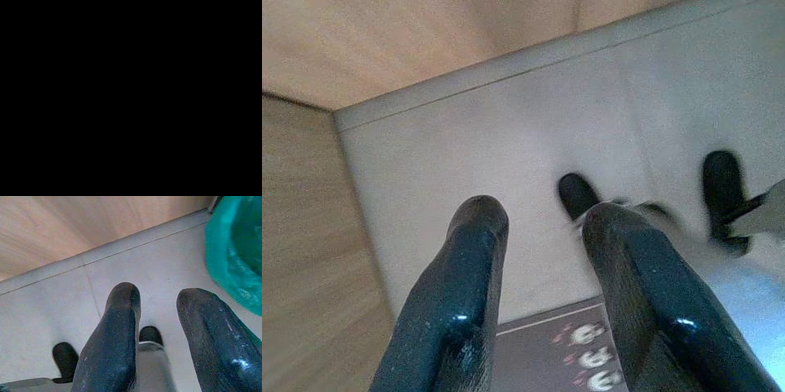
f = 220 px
- Camera-to-point at <51, 360> range? Answer in a sentence.
- Its depth is about 69.1 centimetres.
- The point at <185, 254> or the point at <7, 245>, which one's closer? Answer in a sentence.
- The point at <7, 245> is closest.
- distance from the point at <5, 319> to the point at <5, 312>? Answer in a sentence.
- It's about 2.1 centimetres.
- How far from the camera would you say the point at <54, 327> is? Tell me briefly.
- Somewhere near 69.3 centimetres.
- is the point at <170, 238> further away than 38 centimetres from cam
(Y/N)
- Y
- the depth at the point at <5, 312>? Tell me briefly.
- Maybe 71.7 centimetres.
- How far from the camera would you say the point at <5, 319> is? Tell me briefly.
- Approximately 71.6 centimetres.
